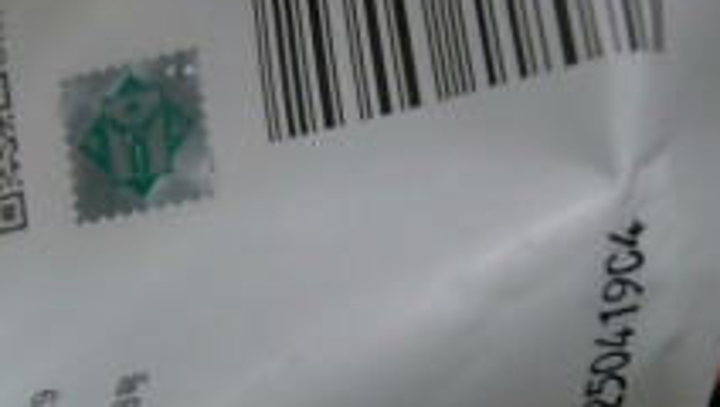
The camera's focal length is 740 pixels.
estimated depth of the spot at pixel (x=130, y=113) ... 0.066 metres
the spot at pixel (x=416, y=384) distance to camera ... 0.055 metres
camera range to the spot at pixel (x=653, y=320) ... 0.057 metres
